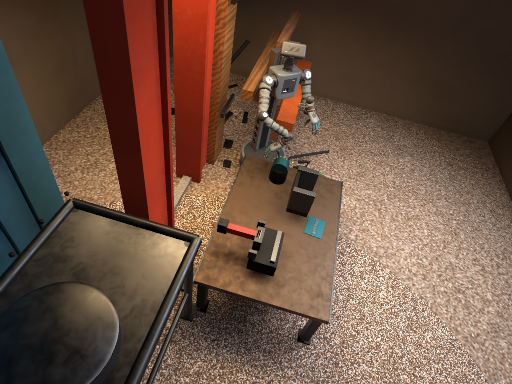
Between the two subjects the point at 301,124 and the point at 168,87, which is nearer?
the point at 168,87

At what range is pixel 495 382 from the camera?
232.4 cm

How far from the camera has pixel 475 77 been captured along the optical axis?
394.1cm

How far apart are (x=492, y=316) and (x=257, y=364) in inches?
75.90

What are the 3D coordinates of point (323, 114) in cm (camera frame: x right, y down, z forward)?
(85.3, -98.0, 428.5)

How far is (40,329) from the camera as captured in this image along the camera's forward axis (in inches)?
46.67

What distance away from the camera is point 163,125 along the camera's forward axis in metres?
1.961

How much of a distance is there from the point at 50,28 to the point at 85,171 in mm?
1229

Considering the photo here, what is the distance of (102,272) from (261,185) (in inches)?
55.77

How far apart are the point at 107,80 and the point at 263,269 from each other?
4.409ft

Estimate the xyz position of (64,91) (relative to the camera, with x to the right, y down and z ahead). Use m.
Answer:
(-1.837, -0.964, 3.251)

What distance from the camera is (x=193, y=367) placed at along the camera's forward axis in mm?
2097

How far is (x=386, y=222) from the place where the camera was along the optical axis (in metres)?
3.185

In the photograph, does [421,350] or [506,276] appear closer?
[421,350]

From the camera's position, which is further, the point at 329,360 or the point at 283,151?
the point at 283,151

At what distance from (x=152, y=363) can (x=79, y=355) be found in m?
1.052

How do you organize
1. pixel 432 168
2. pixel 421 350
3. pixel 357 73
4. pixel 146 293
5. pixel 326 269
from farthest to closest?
pixel 357 73 > pixel 432 168 > pixel 421 350 > pixel 326 269 > pixel 146 293

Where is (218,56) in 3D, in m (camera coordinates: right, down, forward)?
(-0.282, -1.019, 2.550)

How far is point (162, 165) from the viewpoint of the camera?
2155mm

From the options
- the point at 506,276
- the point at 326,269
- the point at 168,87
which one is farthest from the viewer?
the point at 506,276

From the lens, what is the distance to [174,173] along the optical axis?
3189mm

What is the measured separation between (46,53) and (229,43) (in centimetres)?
161.4

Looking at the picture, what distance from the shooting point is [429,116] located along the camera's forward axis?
439.5cm
